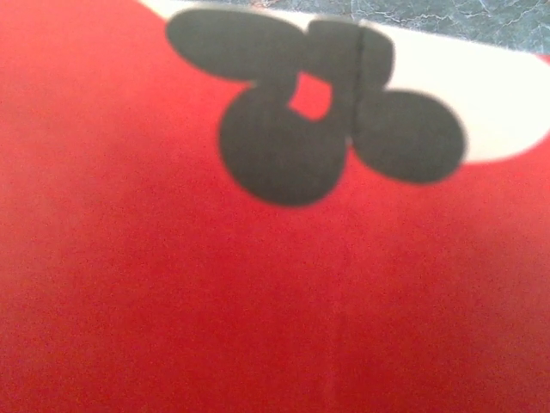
Check whether the distance from the camera to the spot at 371,16 is below 13 cm. Yes or no?
no

How far away from the viewer does the spot at 478,23 sit? Use cm.
roughly 21.4 cm

How far off is the spot at 478,23 from the spot at 406,17? Use cm.
roughly 4.7 cm

What distance is the spot at 505,16 from the camera at? Use cm.
roughly 21.4 cm

How far is the spot at 522,44 located from the spot at 505,16? Use cm.
roughly 2.1 cm

